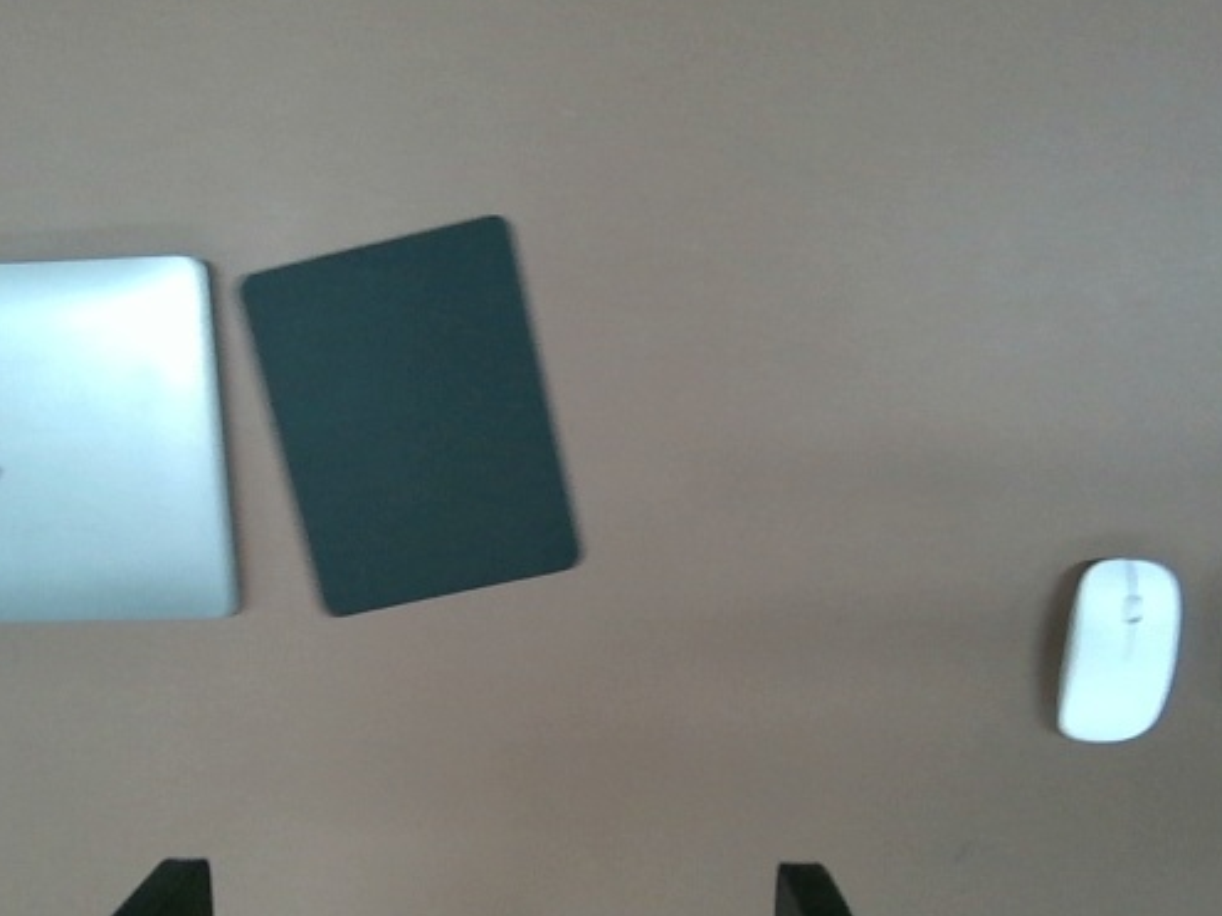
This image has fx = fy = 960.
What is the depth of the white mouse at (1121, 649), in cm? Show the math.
Physical size ≈ 11.2 cm
Endpoints: (1108, 741), (1134, 558)
Apparent size = √((1134 − 1108)² + (741 − 558)²) = 185 px
Depth = focal length × physical size / apparent size = 960 × 11.2 / 185 = 58.1 cm
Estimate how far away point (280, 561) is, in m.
0.580
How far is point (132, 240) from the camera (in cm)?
54.6
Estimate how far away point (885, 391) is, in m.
0.552
